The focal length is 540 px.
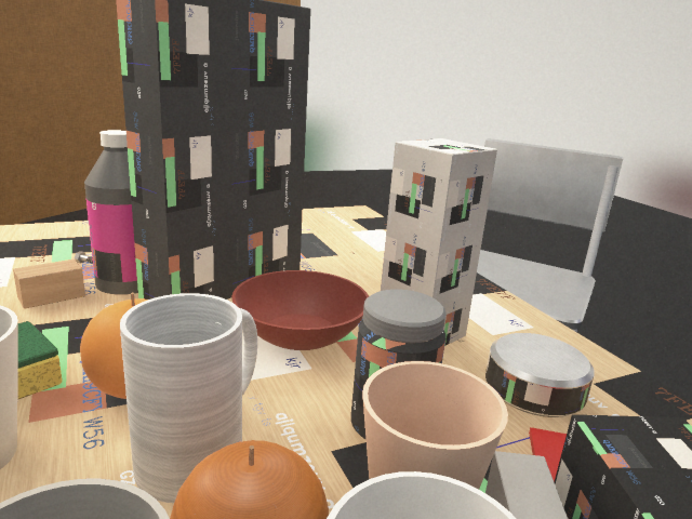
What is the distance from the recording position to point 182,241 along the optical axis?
0.522 meters

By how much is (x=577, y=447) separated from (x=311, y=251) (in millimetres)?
501

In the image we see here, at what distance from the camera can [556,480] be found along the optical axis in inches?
12.85

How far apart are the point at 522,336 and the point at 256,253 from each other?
0.300 meters

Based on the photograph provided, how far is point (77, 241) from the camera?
728mm

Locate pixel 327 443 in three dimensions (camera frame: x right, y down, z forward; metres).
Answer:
(-0.014, 0.133, 0.386)

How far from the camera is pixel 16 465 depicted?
1.136 ft

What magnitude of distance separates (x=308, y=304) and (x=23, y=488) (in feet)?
0.992

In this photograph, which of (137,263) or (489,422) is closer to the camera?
(489,422)

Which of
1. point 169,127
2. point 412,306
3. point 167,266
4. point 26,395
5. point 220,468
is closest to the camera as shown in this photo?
point 220,468

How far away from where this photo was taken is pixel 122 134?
0.549 metres

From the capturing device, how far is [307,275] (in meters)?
0.576

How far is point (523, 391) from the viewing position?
16.89 inches

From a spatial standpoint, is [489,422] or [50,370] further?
[50,370]

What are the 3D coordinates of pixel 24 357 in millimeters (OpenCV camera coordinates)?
(-243, 74, 404)

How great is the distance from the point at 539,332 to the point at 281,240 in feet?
1.009

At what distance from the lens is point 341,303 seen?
21.96 inches
